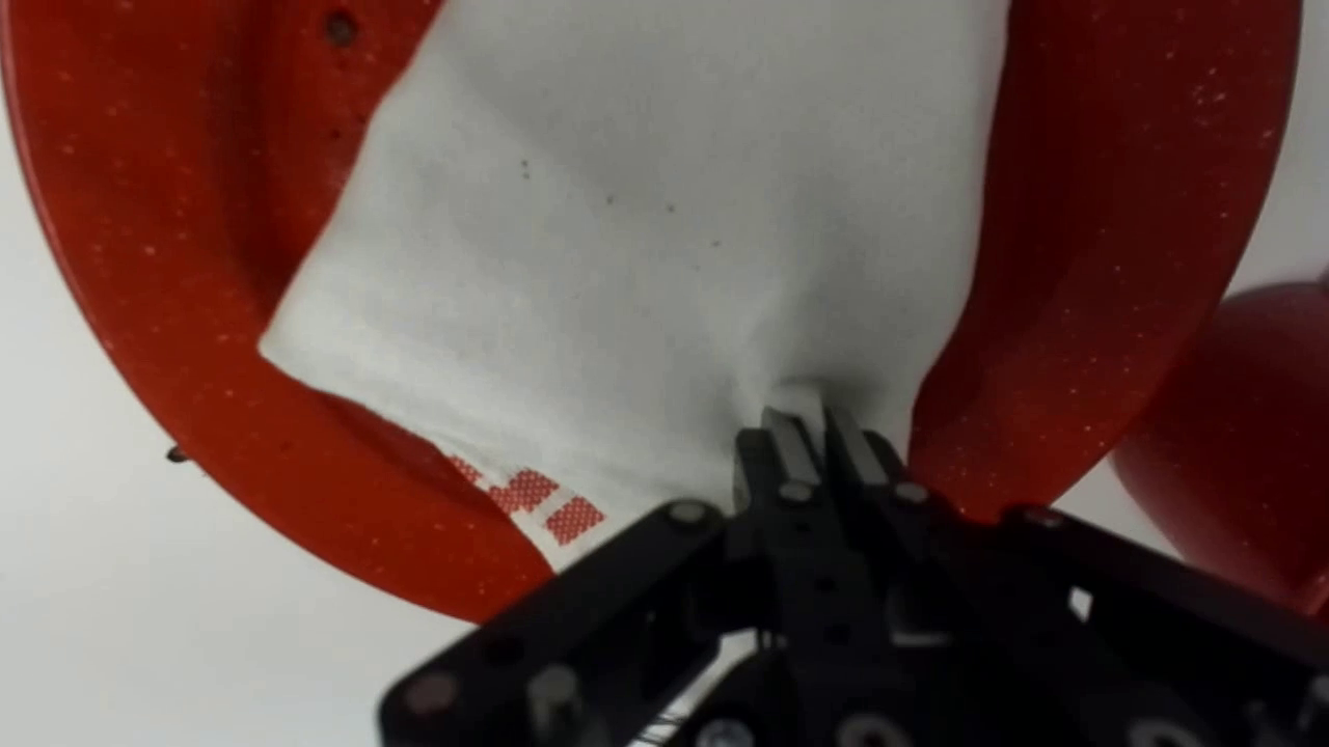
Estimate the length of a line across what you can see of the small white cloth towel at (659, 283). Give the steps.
Actual size: about 15.0 cm
Endpoints: (293, 283), (969, 283)
Size in pixels = 969 - 293 = 676 px
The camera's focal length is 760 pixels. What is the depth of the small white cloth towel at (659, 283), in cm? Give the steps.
Depth = focal length * actual size / size in pixels = 760 * 15.0 / 676 = 16.9 cm
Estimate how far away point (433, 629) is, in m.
0.277
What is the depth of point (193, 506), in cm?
24.2
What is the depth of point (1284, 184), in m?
0.198
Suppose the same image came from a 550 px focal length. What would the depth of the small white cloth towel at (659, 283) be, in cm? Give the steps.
Depth = focal length * actual size / size in pixels = 550 * 15.0 / 676 = 12.2 cm
